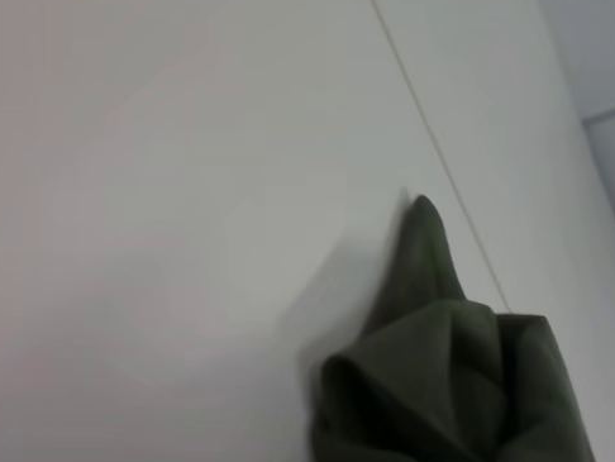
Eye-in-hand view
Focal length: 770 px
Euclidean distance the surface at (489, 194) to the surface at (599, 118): 20.5 inches
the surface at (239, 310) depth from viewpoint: 7.7 inches
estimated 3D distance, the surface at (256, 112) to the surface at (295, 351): 2.9 inches
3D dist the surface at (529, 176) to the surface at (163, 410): 17.7 inches
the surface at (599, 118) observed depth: 35.4 inches
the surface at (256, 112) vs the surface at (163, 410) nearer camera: the surface at (163, 410)
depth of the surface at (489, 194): 17.7 inches
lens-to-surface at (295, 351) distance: 8.4 inches
